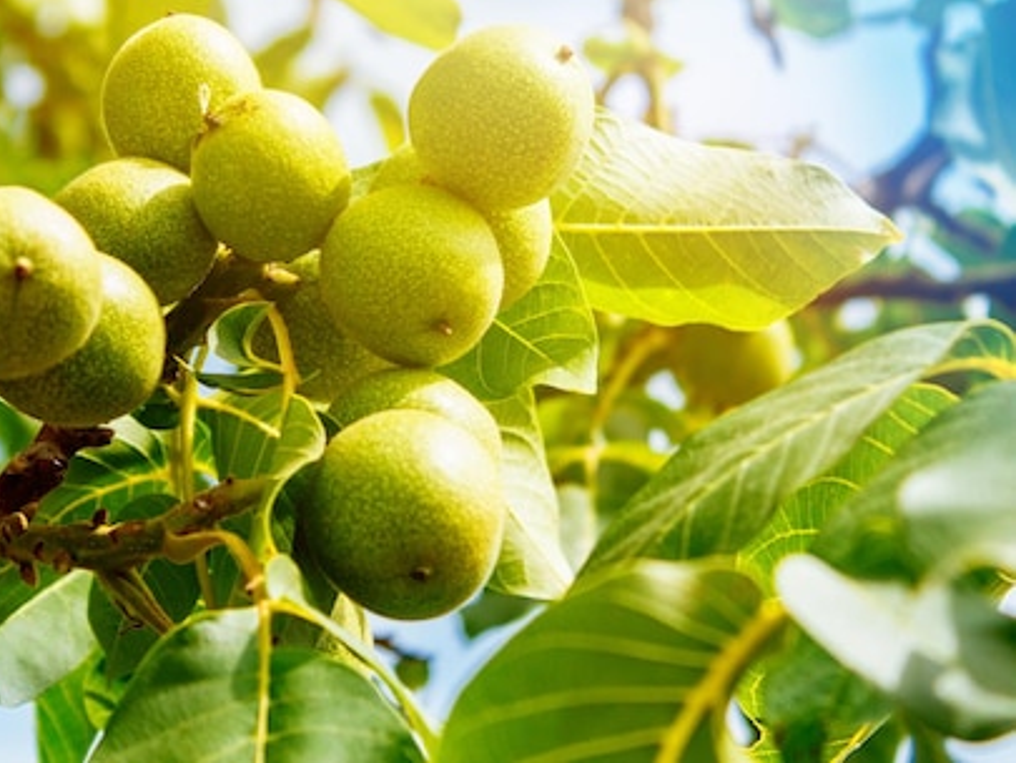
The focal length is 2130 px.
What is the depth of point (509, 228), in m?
0.49
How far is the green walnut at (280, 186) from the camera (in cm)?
46.5
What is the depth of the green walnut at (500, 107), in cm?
47.2
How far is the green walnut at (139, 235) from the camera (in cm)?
46.7
